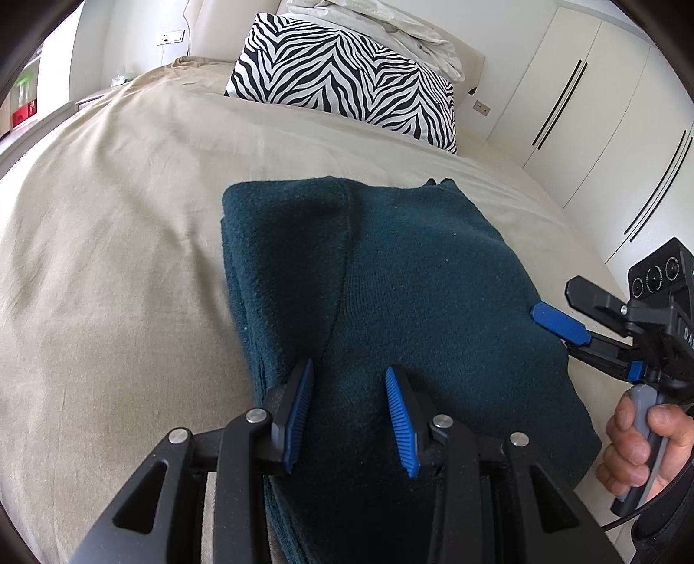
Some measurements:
Q1. What's the camera depth reading for the bed sheet seen at column 121, row 242?
A1. 126 millimetres

Q2. what is distance of point column 152, row 411 to the camera
A2. 85 millimetres

Q3. What is the depth value of point column 226, row 332?
A3. 124 millimetres

Q4. What's the depth to point column 391, row 97?
A4. 486 millimetres

